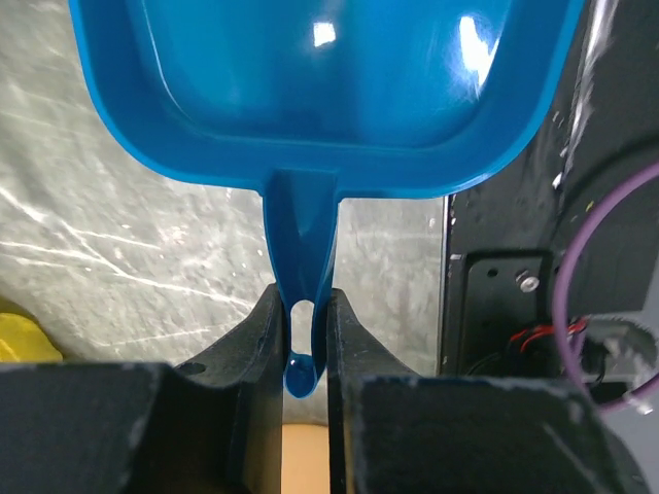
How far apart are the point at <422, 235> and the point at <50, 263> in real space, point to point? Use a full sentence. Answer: The real-world distance between the point at <422, 235> and the point at <50, 263> is approximately 258mm.
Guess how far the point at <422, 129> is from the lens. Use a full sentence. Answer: From the lens, the point at <422, 129> is about 121mm away.
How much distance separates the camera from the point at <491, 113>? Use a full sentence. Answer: From the lens, the point at <491, 113> is about 109mm away.
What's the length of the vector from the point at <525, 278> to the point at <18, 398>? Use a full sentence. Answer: distance from the point at <525, 278> to the point at <18, 398> is roughly 258mm
